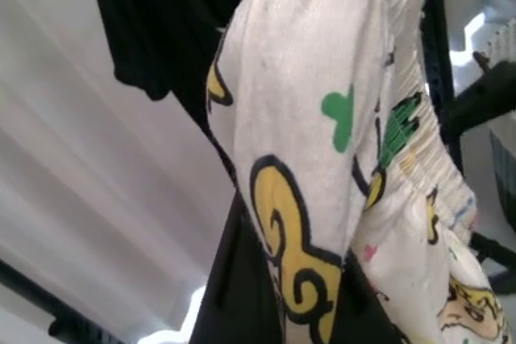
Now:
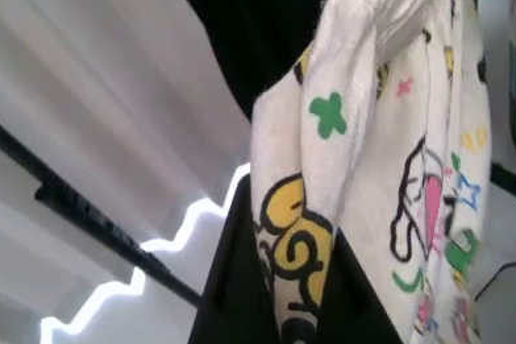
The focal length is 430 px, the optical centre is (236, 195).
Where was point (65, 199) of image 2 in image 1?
[78, 331]
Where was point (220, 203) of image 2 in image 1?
hidden
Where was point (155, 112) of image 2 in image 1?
[157, 206]
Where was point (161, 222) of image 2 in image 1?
[167, 313]
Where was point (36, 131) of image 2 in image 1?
[42, 235]
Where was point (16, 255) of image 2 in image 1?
out of view
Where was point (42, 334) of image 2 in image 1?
out of view
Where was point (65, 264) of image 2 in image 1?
out of view
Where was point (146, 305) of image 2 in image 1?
out of view
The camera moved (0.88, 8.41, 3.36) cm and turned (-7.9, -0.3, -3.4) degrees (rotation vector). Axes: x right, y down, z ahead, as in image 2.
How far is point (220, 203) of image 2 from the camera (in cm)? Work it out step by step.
In image 1: hidden, so can't triangulate
Depth ≈ 138.1 cm
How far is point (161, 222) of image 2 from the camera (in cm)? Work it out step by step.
In image 1: (167, 313)
Lens distortion: small
With the camera's turn undone = (167, 313) rotated by (7.9, 0.3, 3.4) degrees = (166, 247)
Disparity in y = 247 − 222 = 25 px
Pixels from centre = 247 − 195 = 52 px
Depth = (focal length × move down − pixels from centre × move ahead) ÷ disparity = (430 × 8.41 − 52 × 3.36) ÷ 25 = (3616.3 − 174.72) ÷ 25 = 3441.58 ÷ 25 = 137.7 cm
